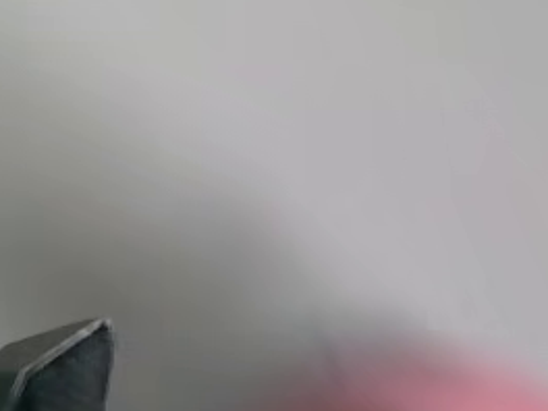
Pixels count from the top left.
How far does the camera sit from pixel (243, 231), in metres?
approx. 0.22 metres
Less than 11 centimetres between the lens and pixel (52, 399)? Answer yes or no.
yes
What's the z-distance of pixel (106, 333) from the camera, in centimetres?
approx. 10 centimetres
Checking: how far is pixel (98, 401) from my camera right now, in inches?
approx. 4 inches
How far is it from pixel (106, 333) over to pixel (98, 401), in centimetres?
approx. 1 centimetre
